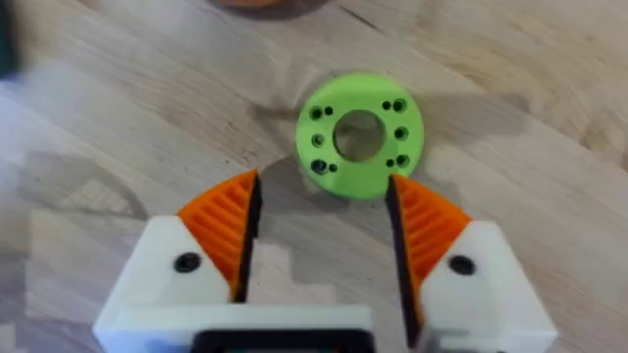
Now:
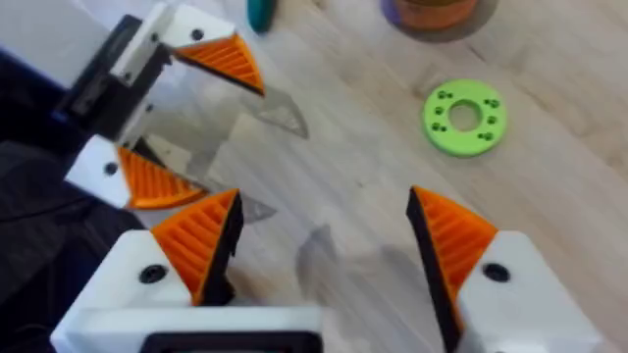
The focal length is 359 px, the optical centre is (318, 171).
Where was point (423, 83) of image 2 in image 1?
[291, 92]
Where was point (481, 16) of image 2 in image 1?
out of view
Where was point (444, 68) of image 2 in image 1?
[316, 57]
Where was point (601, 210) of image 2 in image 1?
[584, 214]
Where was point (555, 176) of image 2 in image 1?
[514, 182]
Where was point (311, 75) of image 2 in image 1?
[116, 123]
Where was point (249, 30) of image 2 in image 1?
out of view
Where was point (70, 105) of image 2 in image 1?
out of view
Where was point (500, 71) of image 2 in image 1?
[402, 40]
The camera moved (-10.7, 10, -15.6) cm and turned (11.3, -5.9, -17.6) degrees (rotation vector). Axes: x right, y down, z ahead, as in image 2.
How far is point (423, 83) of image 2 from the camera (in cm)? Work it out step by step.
Match in image 1: (291, 92)
Lens distortion: small
With the camera's turn undone = (291, 92) rotated by (-11.3, 5.9, 17.6) degrees = (342, 164)
Disparity in x = 342 − 423 = -81 px
Pixels from centre = 342 − 318 = 24 px
Depth = (focal length × move right − pixels from centre × move ahead) ÷ disparity = (359 × (-10.7) − 24 × (-15.6)) ÷ (-81) = (-3841.3 − (-374.4)) ÷ (-81) = -3466.9 ÷ (-81) = 42.8 cm
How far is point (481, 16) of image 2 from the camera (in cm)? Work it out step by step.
Match in image 1: out of view, so can't triangulate
Estimated depth ≈ 42.7 cm
